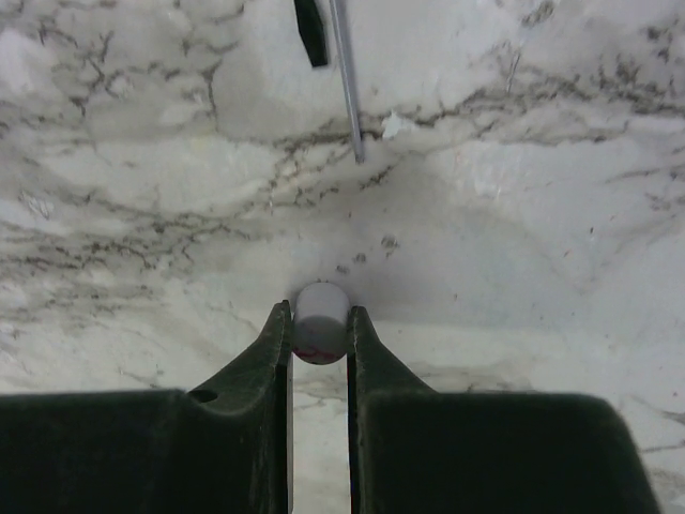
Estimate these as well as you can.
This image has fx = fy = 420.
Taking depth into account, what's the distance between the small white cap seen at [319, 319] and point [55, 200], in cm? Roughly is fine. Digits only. 10
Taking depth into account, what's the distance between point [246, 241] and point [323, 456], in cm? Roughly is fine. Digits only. 12
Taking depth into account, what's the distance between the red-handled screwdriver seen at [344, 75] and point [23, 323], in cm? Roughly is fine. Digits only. 17
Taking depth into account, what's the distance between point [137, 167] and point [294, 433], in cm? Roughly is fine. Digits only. 10
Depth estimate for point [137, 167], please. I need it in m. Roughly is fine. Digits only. 0.13
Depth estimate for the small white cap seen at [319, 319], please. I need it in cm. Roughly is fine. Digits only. 13
